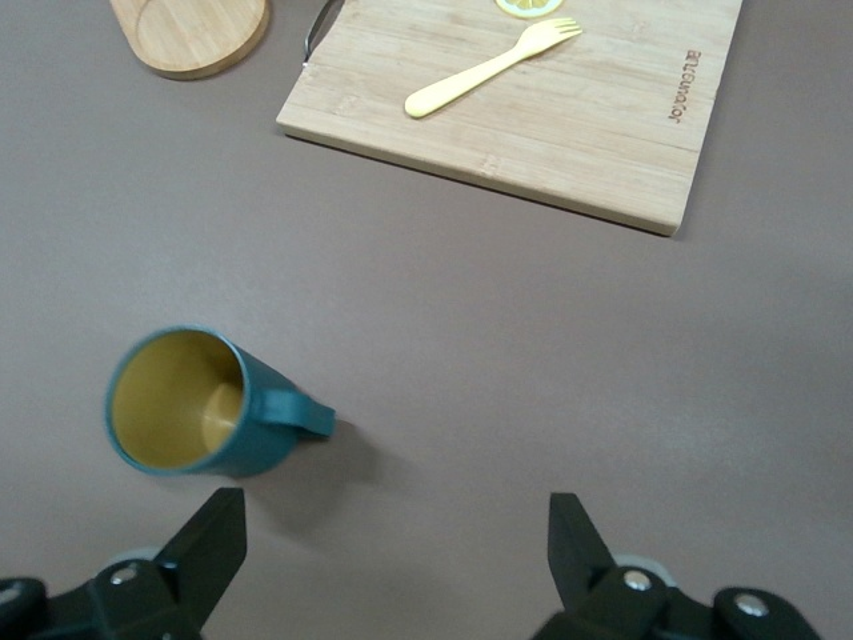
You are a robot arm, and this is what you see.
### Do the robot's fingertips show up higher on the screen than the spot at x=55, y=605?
Yes.

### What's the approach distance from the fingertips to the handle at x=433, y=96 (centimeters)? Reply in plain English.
Estimated 26.5 centimeters.

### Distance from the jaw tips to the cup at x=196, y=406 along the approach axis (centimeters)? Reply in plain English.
I'd say 18.4 centimeters.

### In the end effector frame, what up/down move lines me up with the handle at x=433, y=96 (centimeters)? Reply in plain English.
Moving 22.2 centimeters up aligns it.

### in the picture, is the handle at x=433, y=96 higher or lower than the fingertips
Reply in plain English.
The handle at x=433, y=96 is higher in the picture.

